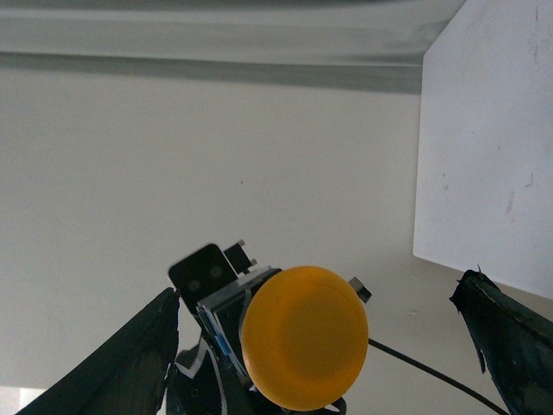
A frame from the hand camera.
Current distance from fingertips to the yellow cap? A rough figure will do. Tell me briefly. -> Around 13 mm, I'd say.
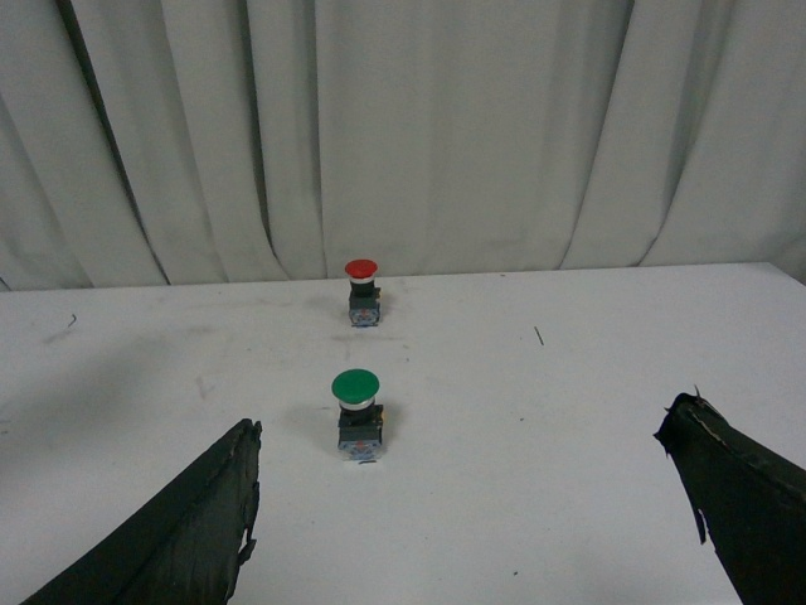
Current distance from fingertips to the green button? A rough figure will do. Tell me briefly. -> Around 308 mm, I'd say.
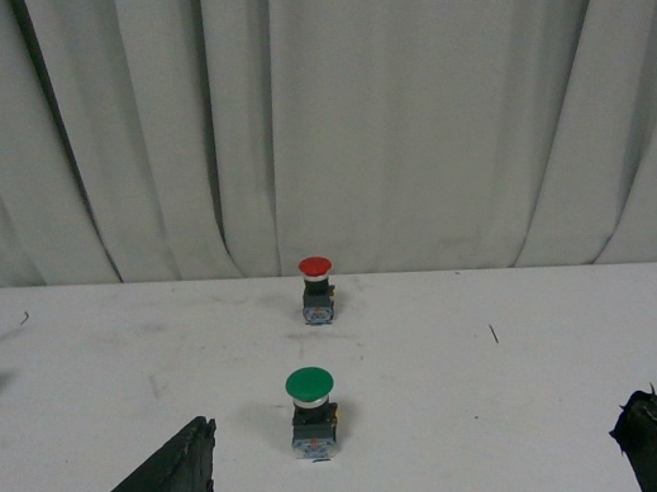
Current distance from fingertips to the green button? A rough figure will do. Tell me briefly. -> Around 306 mm, I'd say.
